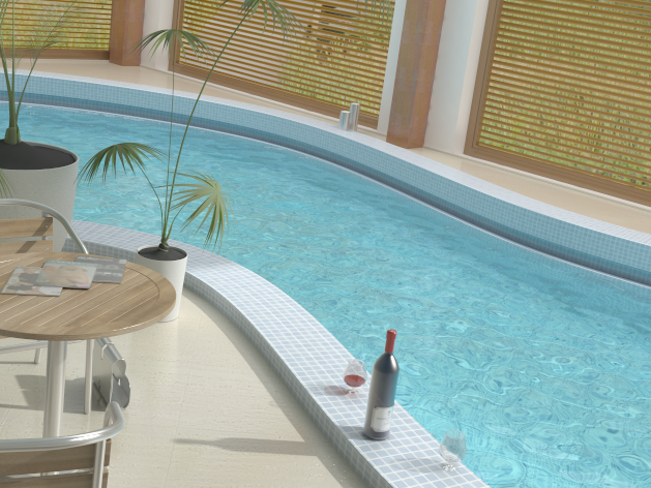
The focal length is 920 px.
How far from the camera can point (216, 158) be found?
9.31 m

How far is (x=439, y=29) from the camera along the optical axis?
31.4 feet

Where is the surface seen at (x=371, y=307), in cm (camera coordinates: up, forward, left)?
(-40, 586, -29)

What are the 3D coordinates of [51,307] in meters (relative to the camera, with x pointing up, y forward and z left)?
(-0.19, 2.80, 0.81)

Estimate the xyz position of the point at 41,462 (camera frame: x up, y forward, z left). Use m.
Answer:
(-0.50, 2.18, 0.64)

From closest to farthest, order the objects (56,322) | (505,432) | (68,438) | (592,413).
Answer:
(68,438)
(56,322)
(505,432)
(592,413)

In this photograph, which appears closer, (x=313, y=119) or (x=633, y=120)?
(x=633, y=120)

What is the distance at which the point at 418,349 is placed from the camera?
209 inches

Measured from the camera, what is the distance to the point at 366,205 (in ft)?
27.2

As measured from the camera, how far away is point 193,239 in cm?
674

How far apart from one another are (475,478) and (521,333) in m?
2.48

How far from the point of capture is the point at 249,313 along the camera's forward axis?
15.2 feet

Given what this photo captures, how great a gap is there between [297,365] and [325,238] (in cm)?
311

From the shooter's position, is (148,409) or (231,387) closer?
(148,409)

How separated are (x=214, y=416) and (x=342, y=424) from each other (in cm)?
52

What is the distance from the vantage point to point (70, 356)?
13.6ft

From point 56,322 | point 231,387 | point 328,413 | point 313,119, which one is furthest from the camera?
point 313,119

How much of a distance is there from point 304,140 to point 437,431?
6017 mm

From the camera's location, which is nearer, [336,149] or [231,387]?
[231,387]

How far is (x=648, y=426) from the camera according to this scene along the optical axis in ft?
15.4

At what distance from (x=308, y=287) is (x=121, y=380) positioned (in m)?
2.37

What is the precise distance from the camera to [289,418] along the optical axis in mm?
3820

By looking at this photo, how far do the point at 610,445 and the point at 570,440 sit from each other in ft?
0.65
